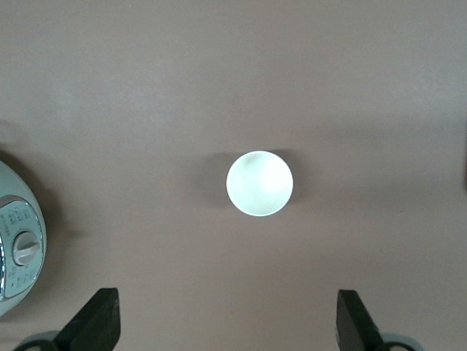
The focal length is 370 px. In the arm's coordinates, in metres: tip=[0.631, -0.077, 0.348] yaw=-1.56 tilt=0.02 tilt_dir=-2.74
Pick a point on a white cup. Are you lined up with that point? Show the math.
White cup: pixel (260, 179)
Where the gripper would land: (241, 198)
Error right in the image ≈ 0.022 m
Error up in the image ≈ 0.021 m
Image right, in the arm's axes = (cos(yaw), sin(yaw)) = (cos(-1.56), sin(-1.56)) = (0.011, -1.000)
Image up, in the arm's axes = (-sin(yaw), cos(yaw)) = (1.000, 0.011)
Move = error right × image right + error up × image up = 0.022 × (0.011, -1.000) + 0.021 × (1.000, 0.011) = (0.021, -0.022) m
New position = tip + move = (0.631, -0.077) + (0.021, -0.022) = (0.652, -0.099) m
Length of the move = √(0.021² + (-0.022)²) = 0.030 m
Lined up (within 0.02 m)? 0.030 ≥ 0.02, so no
